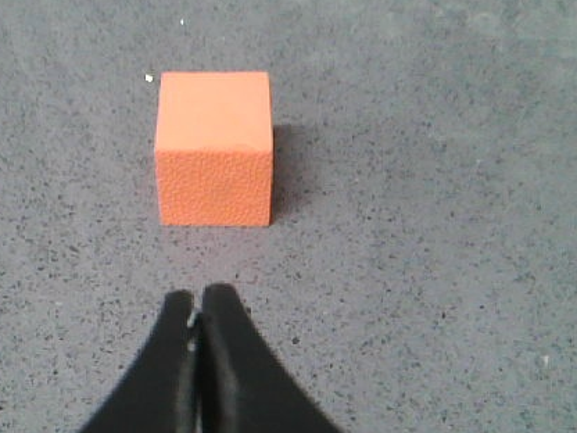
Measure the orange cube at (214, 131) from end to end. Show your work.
Physical span ~ 8.3 cm
Opposite edges: (214, 72), (214, 225)
Apparent span = 225 - 72 = 153 px
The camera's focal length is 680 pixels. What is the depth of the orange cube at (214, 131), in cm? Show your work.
Depth = focal length * physical span / apparent span = 680 * 8.3 / 153 = 36.9 cm
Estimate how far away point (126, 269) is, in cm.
35.7
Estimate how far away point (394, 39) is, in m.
0.488
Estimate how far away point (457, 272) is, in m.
0.350
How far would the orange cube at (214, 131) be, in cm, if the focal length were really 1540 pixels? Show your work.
Depth = focal length * physical span / apparent span = 1540 * 8.3 / 153 = 83.5 cm
